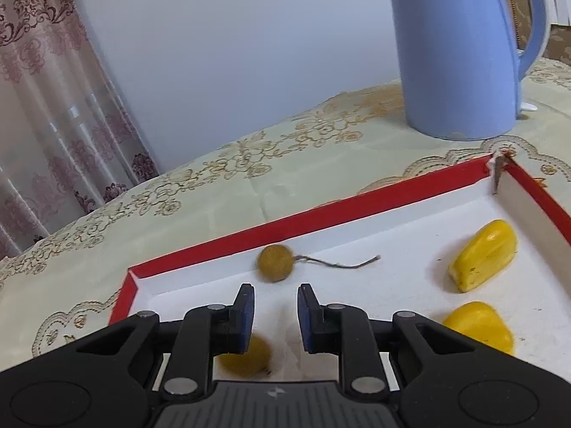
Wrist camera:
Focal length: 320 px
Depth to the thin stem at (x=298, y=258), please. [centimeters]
23.3 cm.
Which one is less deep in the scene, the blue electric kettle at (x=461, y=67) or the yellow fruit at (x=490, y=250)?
The yellow fruit.
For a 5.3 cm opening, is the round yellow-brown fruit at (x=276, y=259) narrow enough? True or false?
True.
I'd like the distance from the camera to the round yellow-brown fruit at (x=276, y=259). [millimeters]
215 mm.
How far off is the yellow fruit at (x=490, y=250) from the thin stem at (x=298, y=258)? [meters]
0.134 m.
